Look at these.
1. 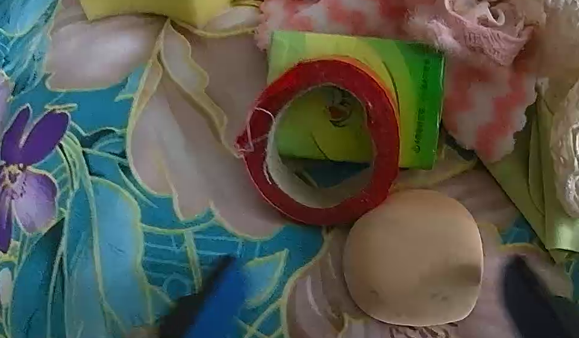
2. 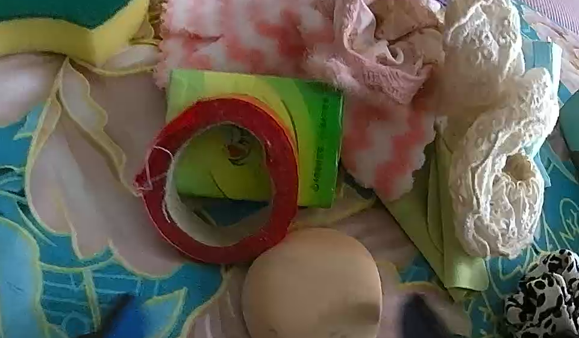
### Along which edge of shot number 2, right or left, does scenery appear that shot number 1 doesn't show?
right

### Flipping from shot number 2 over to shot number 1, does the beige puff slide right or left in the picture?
right

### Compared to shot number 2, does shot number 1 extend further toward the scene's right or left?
left

